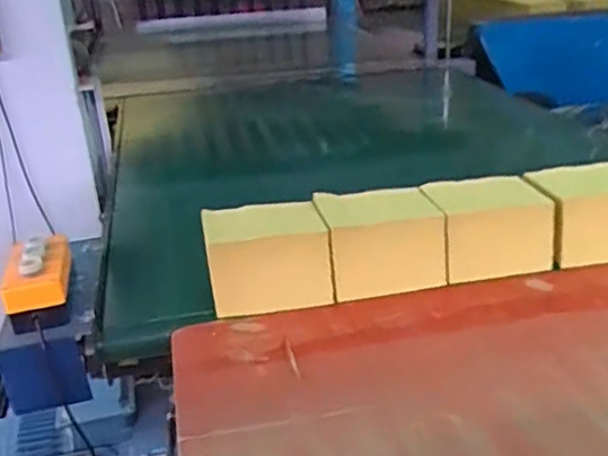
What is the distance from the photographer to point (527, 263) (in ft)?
3.204

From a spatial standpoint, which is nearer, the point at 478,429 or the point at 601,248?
the point at 478,429

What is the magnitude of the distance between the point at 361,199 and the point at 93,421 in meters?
0.717

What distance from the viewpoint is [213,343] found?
843mm

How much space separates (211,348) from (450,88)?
1.767m

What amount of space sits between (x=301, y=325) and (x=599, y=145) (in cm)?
152.0

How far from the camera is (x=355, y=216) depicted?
101.8 centimetres

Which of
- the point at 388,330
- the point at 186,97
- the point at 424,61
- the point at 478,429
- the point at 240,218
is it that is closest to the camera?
the point at 478,429

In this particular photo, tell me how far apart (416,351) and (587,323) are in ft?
0.769

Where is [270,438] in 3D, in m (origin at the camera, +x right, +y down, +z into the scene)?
(-0.034, 0.211, 0.680)

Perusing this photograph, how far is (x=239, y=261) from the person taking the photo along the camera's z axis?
0.903 m

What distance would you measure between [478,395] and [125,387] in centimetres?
77.9

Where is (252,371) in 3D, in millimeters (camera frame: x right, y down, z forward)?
(-61, 170, 803)

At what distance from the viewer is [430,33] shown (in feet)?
8.619

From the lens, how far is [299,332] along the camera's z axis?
87.7 centimetres

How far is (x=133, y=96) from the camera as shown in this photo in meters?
2.051

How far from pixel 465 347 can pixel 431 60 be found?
6.514 ft

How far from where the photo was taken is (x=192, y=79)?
2.133 metres

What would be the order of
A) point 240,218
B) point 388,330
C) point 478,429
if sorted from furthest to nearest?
point 240,218, point 388,330, point 478,429

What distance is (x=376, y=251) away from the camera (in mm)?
926

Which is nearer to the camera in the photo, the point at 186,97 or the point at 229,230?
the point at 229,230

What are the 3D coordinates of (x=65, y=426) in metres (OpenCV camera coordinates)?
(-0.463, 0.385, 1.321)

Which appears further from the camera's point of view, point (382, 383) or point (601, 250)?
point (601, 250)
